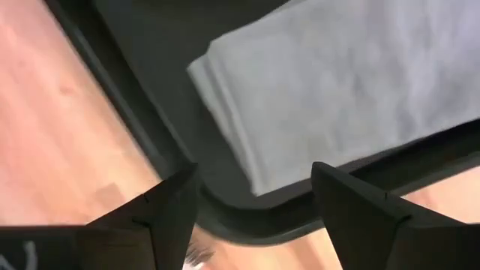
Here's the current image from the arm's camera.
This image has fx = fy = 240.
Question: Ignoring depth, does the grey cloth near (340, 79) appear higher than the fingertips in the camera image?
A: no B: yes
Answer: B

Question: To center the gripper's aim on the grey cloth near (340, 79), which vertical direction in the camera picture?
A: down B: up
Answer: B

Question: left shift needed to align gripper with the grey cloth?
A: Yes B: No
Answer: B

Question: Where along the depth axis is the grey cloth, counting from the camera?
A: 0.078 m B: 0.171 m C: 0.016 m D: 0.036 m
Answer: B

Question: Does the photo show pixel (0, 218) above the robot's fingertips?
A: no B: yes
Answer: A

